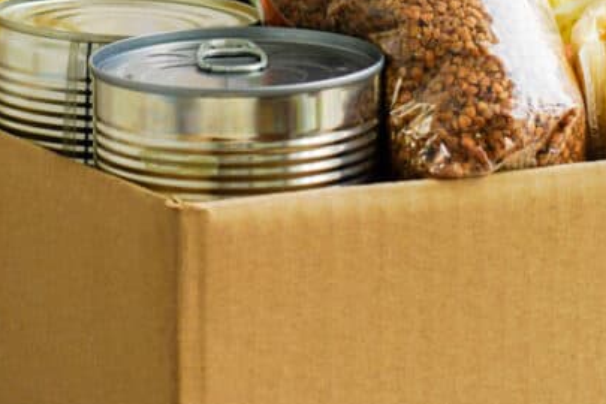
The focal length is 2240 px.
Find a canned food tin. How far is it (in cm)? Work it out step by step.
Location: (235, 111)
Edge pixels: (95, 111), (377, 108)
Size in the image = √((377 - 95)² + (111 - 108)²) = 282 px
Physical size ≈ 7.7 cm
Distance = focal length · physical size / size in the image = 2240 · 7.7 / 282 = 61.2 cm
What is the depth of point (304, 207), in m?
0.593
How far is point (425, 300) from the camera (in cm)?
61.0
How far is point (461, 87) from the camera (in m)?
0.630
